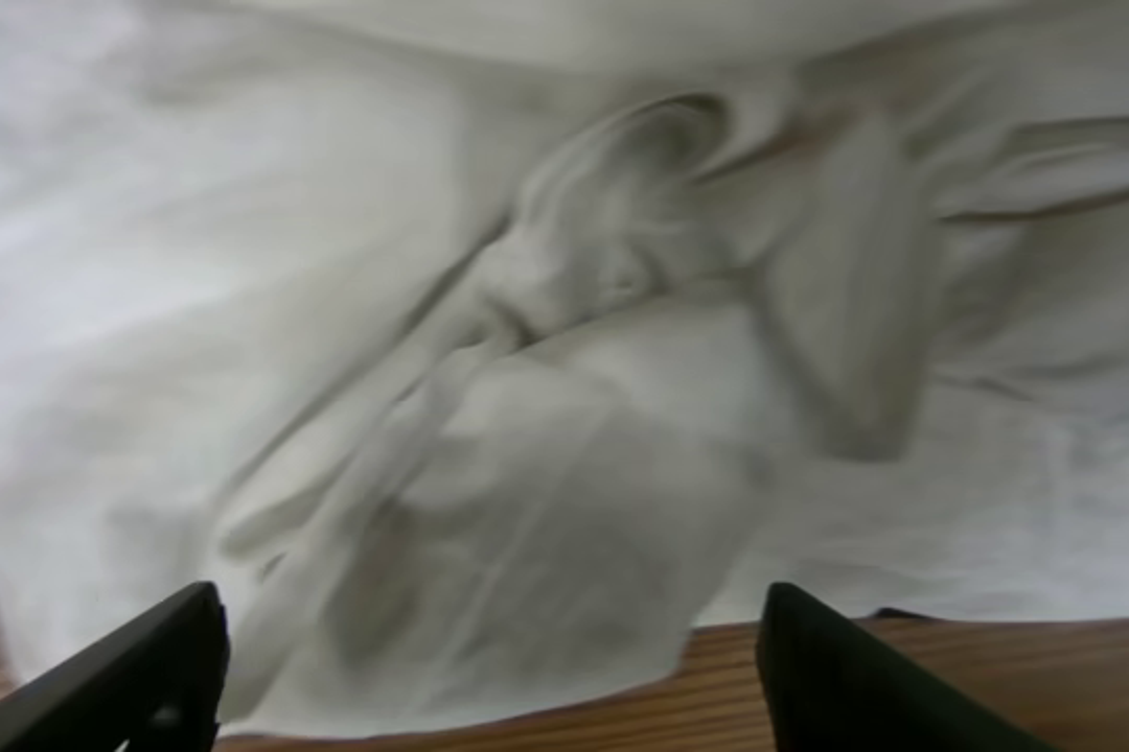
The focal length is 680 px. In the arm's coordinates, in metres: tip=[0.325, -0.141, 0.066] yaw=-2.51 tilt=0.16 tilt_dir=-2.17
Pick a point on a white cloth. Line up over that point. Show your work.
White cloth: at (490, 324)
Where the gripper would land: (449, 392)
Offset right in the picture ≈ 0.010 m
Offset up in the picture ≈ 0.017 m
Picture right, in the arm's axes = (cos(yaw), sin(yaw)) = (cos(-2.51), sin(-2.51)) = (-0.807, -0.590)
Picture up, in the arm's axes = (-sin(yaw), cos(yaw)) = (0.590, -0.807)
Move = offset right × picture right + offset up × picture up = 0.010 × (-0.807, -0.590) + 0.017 × (0.590, -0.807) = (0.002, -0.020) m
Goal = tip + move = (0.325, -0.141) + (0.002, -0.020) = (0.327, -0.161) m
Length of the move = √(0.002² + (-0.020)²) = 0.02010 m
Lined up already (within 0.02 m)? 0.02010 ≥ 0.02, so no
